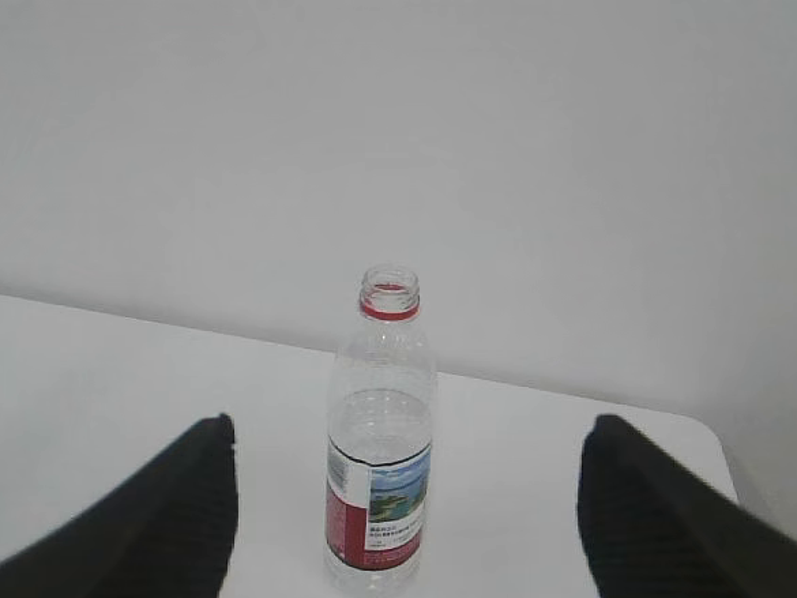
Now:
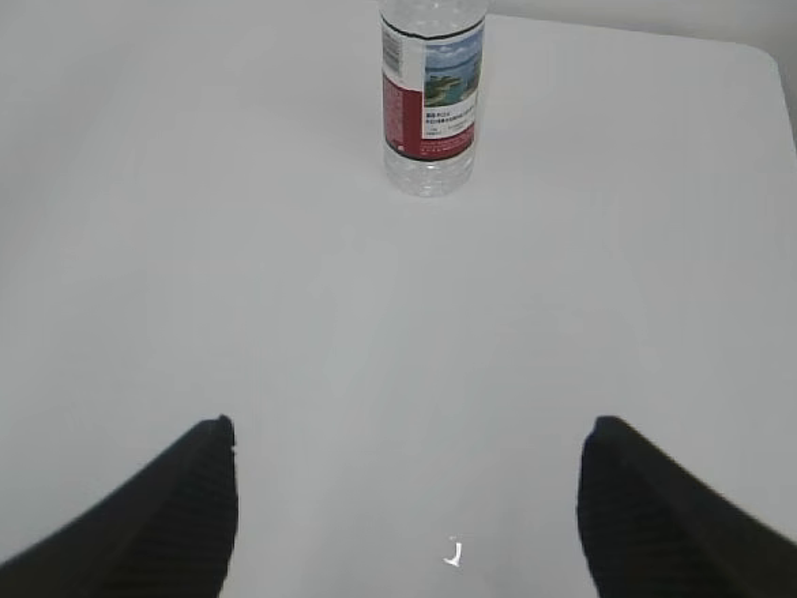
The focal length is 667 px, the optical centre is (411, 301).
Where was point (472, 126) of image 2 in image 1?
[418, 532]
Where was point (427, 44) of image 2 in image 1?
[373, 469]
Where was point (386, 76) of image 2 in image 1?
[330, 486]
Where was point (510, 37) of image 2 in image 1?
[458, 400]
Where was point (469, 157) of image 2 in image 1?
[414, 561]
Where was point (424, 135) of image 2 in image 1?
[367, 547]
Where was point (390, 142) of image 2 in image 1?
[331, 546]
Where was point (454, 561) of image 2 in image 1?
out of view
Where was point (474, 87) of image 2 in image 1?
[422, 499]
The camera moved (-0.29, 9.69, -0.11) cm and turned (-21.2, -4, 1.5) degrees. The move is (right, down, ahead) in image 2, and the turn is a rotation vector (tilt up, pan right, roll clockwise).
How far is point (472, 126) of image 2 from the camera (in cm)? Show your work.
Same point in image 1: (418, 532)
Lens distortion: small
Without the rotation = (418, 532) rotated by (21.2, 4, -1.5) degrees = (466, 276)
Disparity in y = 276 − 126 = 150 px
Pixels from centre = 276 − 301 = -25 px
Depth = (focal length × move down − pixels from centre × move ahead) / disparity = (667 × 9.69 − (-25) × (-0.11)) / 150 = (6463.23 − 2.75) / 150 = 6460.48 / 150 = 43.1 cm
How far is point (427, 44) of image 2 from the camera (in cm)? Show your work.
Same point in image 1: (373, 469)
Lens distortion: small
Without the rotation = (373, 469) rotated by (21.2, 4, -1.5) degrees = (422, 219)
Disparity in y = 219 − 44 = 175 px
Pixels from centre = 219 − 301 = -82 px
Depth = (focal length × move down − pixels from centre × move ahead) / disparity = (667 × 9.69 − (-82) × (-0.11)) / 175 = (6463.23 − 9.02) / 175 = 6454.21 / 175 = 36.9 cm
